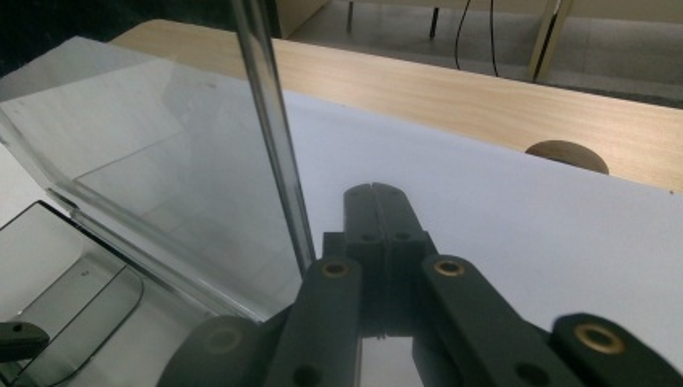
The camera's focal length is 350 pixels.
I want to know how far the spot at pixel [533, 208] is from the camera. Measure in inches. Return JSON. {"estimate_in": 7.3}
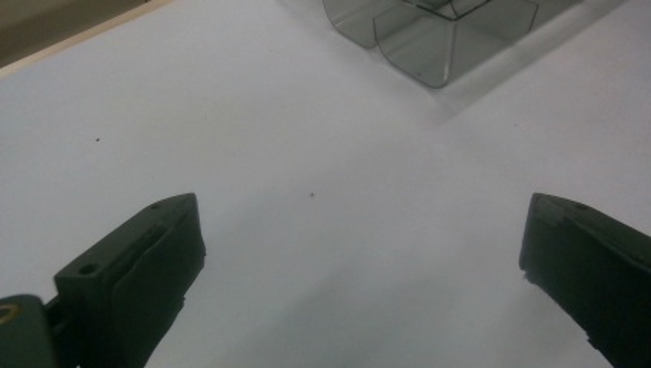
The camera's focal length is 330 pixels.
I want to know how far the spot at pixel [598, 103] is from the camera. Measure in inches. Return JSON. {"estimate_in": 6.3}
